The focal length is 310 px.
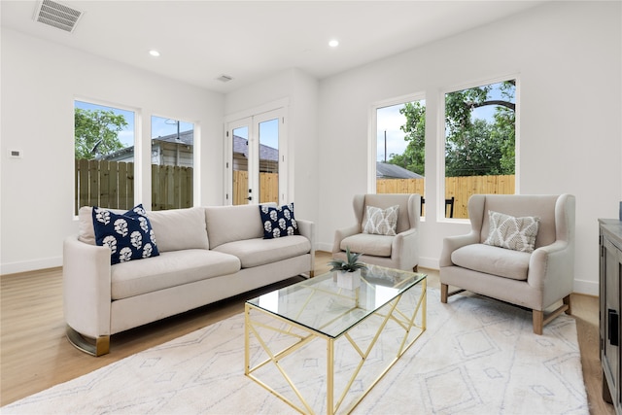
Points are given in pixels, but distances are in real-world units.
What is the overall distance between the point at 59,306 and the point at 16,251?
1.72 metres

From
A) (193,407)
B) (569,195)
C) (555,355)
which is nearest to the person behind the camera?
(193,407)

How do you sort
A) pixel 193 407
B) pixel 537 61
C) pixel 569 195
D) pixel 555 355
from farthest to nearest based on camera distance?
pixel 537 61
pixel 569 195
pixel 555 355
pixel 193 407

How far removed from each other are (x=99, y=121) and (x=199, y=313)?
3577 mm

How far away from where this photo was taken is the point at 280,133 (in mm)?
4855

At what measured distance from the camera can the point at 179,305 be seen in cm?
215

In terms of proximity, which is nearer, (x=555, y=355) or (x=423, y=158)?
(x=555, y=355)

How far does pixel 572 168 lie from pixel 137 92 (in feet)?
18.2

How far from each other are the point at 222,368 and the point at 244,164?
166 inches

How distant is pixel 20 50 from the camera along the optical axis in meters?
3.62

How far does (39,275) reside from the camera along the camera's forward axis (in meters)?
3.52

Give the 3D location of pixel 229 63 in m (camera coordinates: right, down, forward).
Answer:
(-1.18, -2.09, 4.52)

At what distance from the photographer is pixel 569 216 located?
246cm

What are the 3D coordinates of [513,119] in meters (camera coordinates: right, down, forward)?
(2.26, -0.99, 3.47)

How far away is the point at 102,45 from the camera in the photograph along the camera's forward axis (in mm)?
3941

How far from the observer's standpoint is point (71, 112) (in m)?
4.04

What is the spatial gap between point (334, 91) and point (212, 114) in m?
2.29

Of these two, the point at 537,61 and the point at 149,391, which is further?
the point at 537,61

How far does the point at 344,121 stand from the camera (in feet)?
15.7

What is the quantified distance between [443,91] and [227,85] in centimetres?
347

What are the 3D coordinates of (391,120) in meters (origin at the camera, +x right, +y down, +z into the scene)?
(1.15, -1.26, 4.47)

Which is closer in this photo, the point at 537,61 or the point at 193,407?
the point at 193,407

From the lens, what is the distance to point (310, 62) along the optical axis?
4.49m
